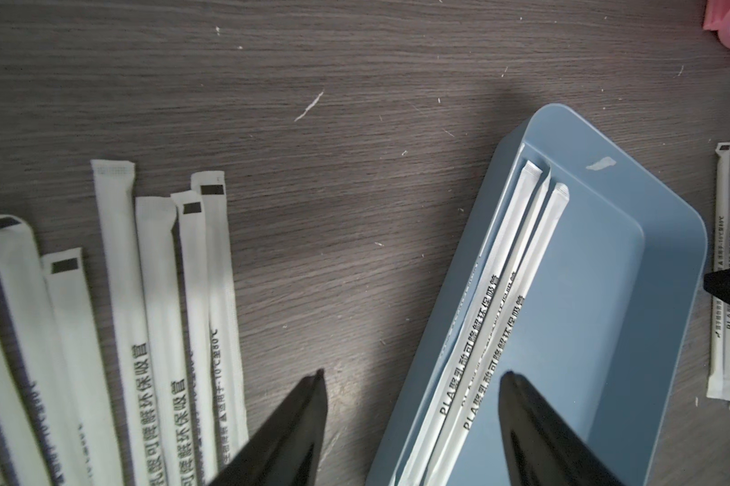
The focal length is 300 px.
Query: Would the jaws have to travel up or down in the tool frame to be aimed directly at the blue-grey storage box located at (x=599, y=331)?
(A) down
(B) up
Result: A
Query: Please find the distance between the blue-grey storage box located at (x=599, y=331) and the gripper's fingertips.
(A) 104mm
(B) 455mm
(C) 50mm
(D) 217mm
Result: D
